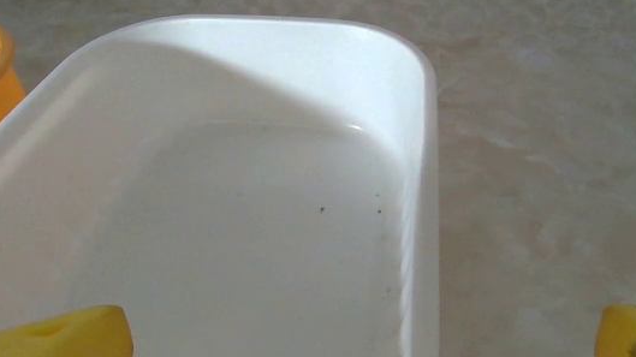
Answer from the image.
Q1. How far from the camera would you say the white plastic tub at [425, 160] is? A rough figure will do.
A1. 16 centimetres

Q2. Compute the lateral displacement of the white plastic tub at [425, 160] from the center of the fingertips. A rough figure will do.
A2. right: 2 centimetres

